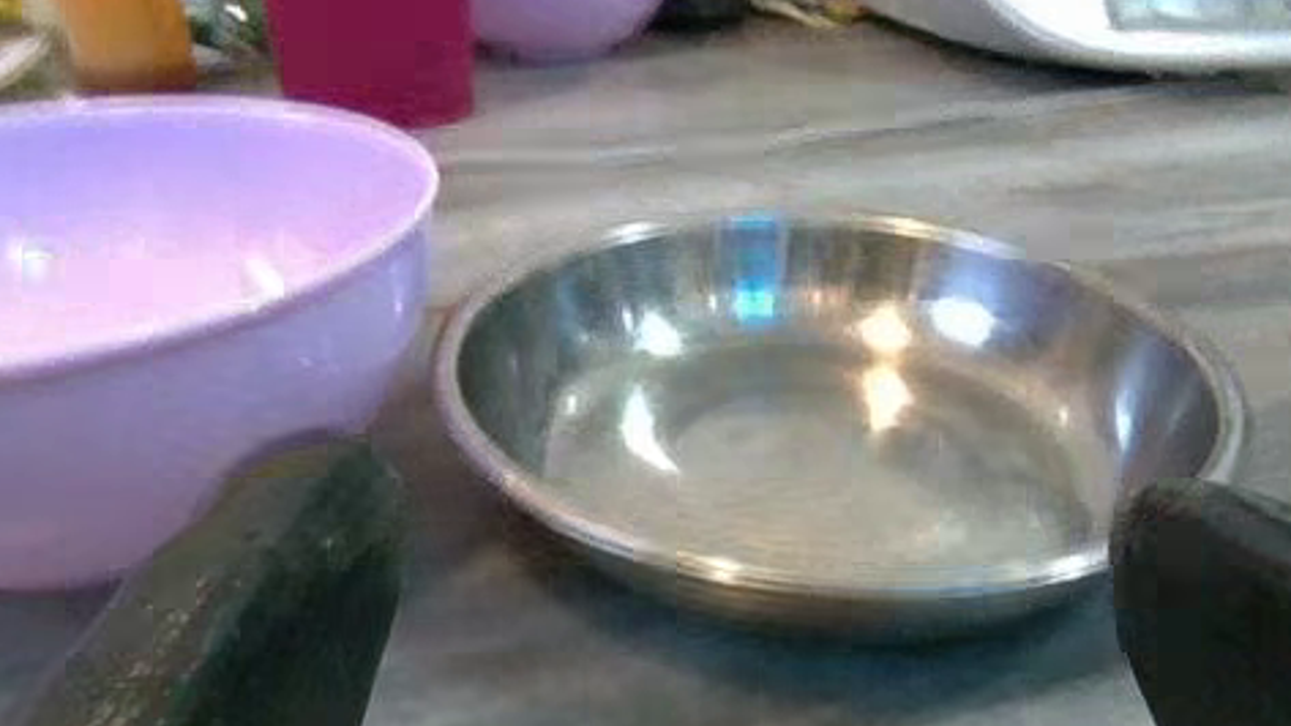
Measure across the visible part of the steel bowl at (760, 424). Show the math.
Real span ≈ 14.7 cm
Edge pixels: (447, 417), (1244, 436)
Apparent span = √((1244 − 447)² + (436 − 417)²) = 797 px
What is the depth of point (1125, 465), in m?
0.230
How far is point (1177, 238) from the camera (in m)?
0.383
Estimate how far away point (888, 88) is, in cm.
54.9
